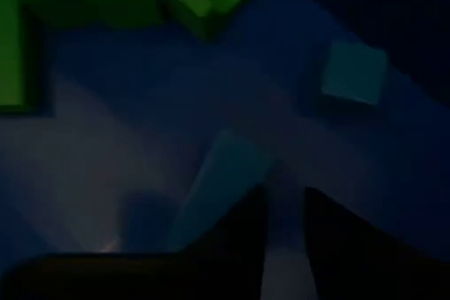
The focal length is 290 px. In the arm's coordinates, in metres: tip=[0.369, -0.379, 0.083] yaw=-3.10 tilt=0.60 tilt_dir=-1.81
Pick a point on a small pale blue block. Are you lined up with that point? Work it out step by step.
Small pale blue block: pixel (356, 65)
Spot straight below the gripper: (270, 200)
Offset right in the image ≈ 0.028 m
Offset up in the image ≈ 0.053 m
Image right, in the arm's axes = (cos(yaw), sin(yaw)) = (cos(-3.10), sin(-3.10)) = (-0.999, -0.042)
Image up, in the arm's axes = (-sin(yaw), cos(yaw)) = (0.042, -0.999)
Move = offset right * image right + offset up * image up = 0.028 * (-0.999, -0.042) + 0.053 * (0.042, -0.999) = (-0.026, -0.054) m
Goal = tip + move = (0.369, -0.379) + (-0.026, -0.054) = (0.343, -0.433) m
Distance to move = sqrt((-0.026)^2 + (-0.054)^2) = 0.060 m
Lined up (within 0.02 m)? 0.060 >= 0.02, so no
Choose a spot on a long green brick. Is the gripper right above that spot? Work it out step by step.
Long green brick: pixel (3, 74)
Spot straight below the gripper: (270, 200)
Offset right in the image ≈ -0.116 m
Offset up in the image ≈ 0.051 m
Image right, in the arm's axes = (cos(yaw), sin(yaw)) = (cos(-3.10), sin(-3.10)) = (-0.999, -0.042)
Image up, in the arm's axes = (-sin(yaw), cos(yaw)) = (0.042, -0.999)
Move = offset right * image right + offset up * image up = -0.116 * (-0.999, -0.042) + 0.051 * (0.042, -0.999) = (0.118, -0.046) m
Goal = tip + move = (0.369, -0.379) + (0.118, -0.046) = (0.487, -0.425) m
Distance to move = sqrt(0.118^2 + (-0.046)^2) = 0.127 m
Lined up (within 0.02 m)? 0.127 >= 0.02, so no
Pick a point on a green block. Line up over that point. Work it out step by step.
Green block: pixel (128, 7)
Spot straight below the gripper: (270, 200)
Offset right in the image ≈ -0.064 m
Offset up in the image ≈ 0.075 m
Image right, in the arm's axes = (cos(yaw), sin(yaw)) = (cos(-3.10), sin(-3.10)) = (-0.999, -0.042)
Image up, in the arm's axes = (-sin(yaw), cos(yaw)) = (0.042, -0.999)
Move = offset right * image right + offset up * image up = -0.064 * (-0.999, -0.042) + 0.075 * (0.042, -0.999) = (0.067, -0.072) m
Goal = tip + move = (0.369, -0.379) + (0.067, -0.072) = (0.436, -0.451) m
Distance to move = sqrt(0.067^2 + (-0.072)^2) = 0.098 m
Lined up before the move (within 0.02 m)? 0.098 >= 0.02, so no
